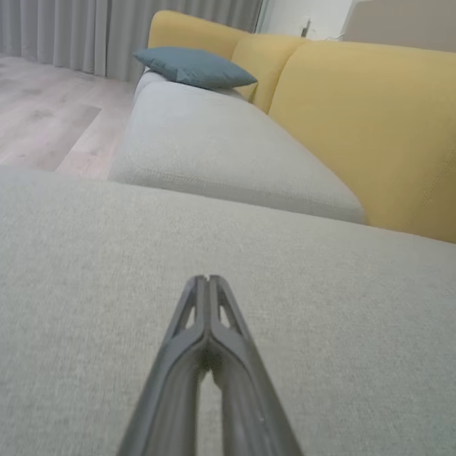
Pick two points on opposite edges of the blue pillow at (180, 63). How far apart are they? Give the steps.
Physical size ~ 65.5 cm
Opposite edges: (135, 53), (256, 81)
Size in the image = sqrt((256 - 135)**2 + (81 - 53)**2) = 124 px
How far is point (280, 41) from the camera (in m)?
1.649
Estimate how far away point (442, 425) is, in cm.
22.6
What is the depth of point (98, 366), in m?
0.204
